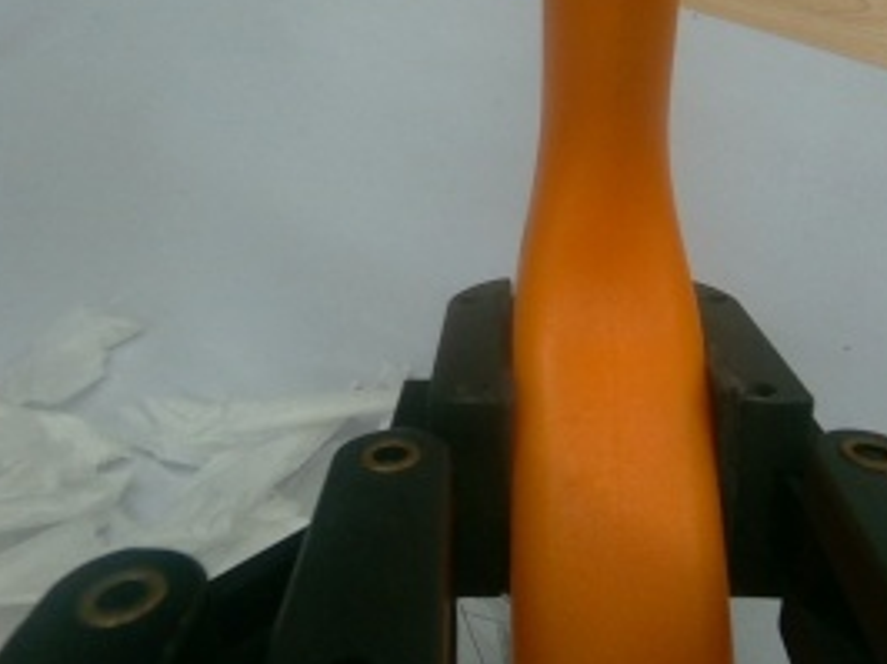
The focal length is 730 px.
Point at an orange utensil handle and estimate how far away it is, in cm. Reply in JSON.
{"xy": [618, 535], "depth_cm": 7.1}
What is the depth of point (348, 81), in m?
0.255
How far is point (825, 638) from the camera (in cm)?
6.8
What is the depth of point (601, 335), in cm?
8.5
